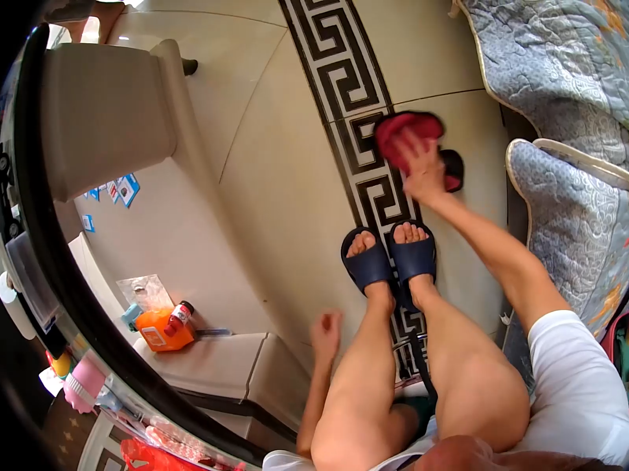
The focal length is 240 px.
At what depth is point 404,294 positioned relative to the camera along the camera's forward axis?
585mm

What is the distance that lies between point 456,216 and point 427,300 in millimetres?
188

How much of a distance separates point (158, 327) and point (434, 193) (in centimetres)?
72.8

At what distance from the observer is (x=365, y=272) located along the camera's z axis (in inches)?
21.82

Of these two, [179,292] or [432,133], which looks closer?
[432,133]

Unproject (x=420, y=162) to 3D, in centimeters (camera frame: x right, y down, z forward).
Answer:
(19.9, -14.1, 41.5)

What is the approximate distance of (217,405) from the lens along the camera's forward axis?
14.59 inches

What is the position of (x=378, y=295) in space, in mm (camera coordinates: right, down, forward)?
(140, 135, 515)

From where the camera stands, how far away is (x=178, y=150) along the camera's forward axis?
1.266 feet

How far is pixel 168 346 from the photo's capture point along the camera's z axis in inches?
20.80

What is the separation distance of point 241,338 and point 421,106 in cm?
69.7

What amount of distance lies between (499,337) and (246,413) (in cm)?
75.2

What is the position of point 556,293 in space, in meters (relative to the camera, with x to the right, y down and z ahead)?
(0.276, 0.073, 0.166)

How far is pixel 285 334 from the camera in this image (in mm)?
568

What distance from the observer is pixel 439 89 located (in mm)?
481

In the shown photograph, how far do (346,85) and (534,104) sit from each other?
14.07 inches

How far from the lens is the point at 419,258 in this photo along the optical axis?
0.509 m

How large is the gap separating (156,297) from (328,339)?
50.5cm

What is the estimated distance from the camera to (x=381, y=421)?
0.687 feet
